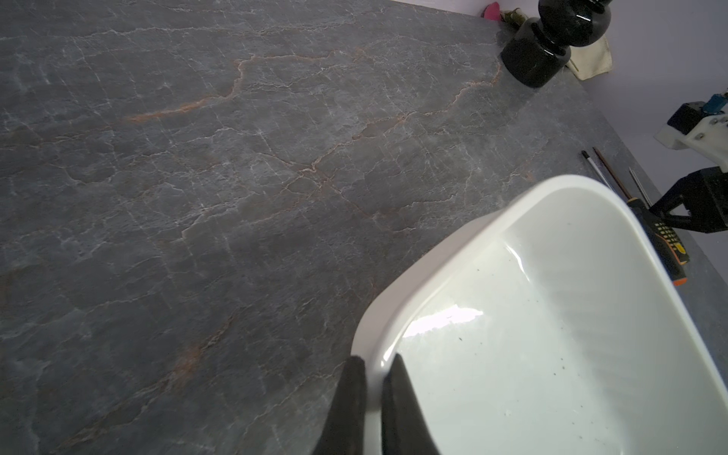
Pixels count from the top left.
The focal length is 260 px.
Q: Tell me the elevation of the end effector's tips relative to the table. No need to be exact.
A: roughly 85 mm
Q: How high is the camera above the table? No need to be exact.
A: roughly 186 mm
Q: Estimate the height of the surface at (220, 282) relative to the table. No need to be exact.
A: roughly 0 mm
